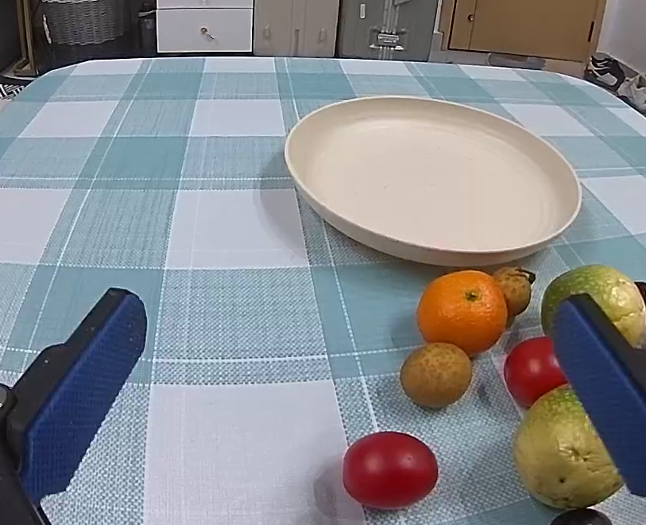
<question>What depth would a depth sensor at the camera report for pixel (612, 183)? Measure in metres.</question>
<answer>0.392</answer>
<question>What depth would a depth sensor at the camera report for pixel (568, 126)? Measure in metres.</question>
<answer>0.483</answer>
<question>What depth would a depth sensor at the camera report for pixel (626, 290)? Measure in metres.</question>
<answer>0.211</answer>
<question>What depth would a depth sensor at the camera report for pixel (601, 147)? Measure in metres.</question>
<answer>0.448</answer>
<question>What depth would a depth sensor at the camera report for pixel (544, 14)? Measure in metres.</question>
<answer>2.123</answer>
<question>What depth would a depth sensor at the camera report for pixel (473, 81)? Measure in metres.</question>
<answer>0.567</answer>
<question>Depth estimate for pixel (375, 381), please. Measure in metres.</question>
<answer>0.235</answer>
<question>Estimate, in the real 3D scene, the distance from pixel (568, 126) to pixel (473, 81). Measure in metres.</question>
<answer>0.145</answer>
